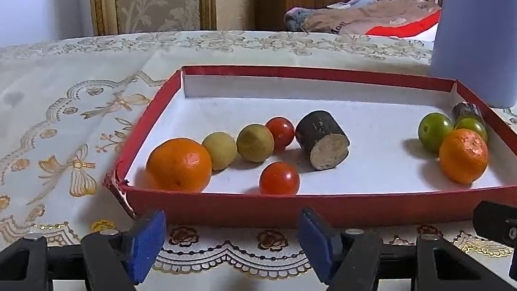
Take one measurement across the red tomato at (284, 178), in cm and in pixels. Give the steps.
Actual span ≈ 2.5 cm
Endpoints: (259, 178), (299, 178)
Span in the image = 299 - 259 = 40 px
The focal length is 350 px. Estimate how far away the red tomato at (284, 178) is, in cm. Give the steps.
Distance = focal length · actual span / span in the image = 350 · 2.5 / 40 = 21.9 cm
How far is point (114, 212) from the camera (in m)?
0.220
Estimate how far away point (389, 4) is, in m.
1.451
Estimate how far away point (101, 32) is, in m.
0.862
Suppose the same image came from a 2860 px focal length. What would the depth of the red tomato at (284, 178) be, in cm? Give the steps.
Distance = focal length · actual span / span in the image = 2860 · 2.5 / 40 = 178.8 cm
